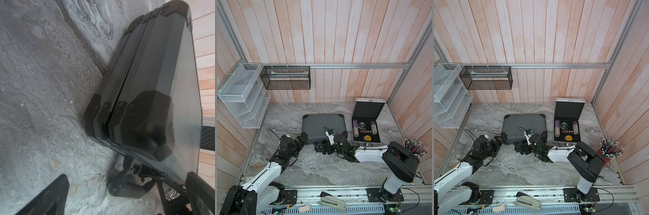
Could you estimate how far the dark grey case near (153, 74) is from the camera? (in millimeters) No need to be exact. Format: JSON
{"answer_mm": 115}
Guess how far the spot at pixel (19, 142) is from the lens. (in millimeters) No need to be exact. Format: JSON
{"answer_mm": 122}
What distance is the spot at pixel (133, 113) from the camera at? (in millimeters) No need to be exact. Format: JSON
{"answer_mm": 106}
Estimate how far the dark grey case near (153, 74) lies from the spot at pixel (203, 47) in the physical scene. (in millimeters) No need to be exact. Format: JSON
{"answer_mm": 475}
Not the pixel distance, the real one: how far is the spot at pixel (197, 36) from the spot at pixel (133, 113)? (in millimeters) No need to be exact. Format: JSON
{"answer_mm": 482}
